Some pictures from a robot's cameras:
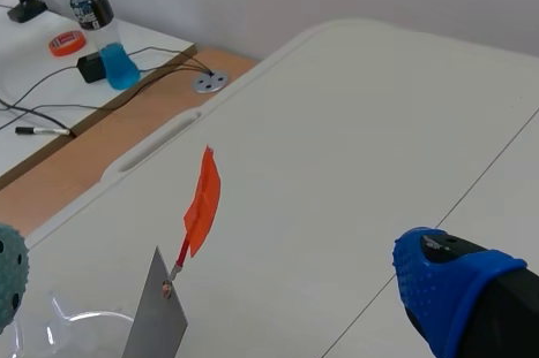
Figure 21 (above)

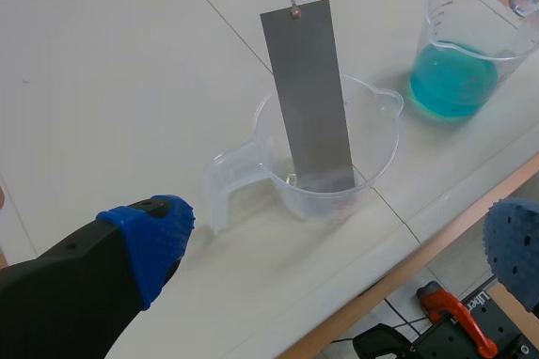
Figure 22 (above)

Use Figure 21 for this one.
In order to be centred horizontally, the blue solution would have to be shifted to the right.
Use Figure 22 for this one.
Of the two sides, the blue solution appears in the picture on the right.
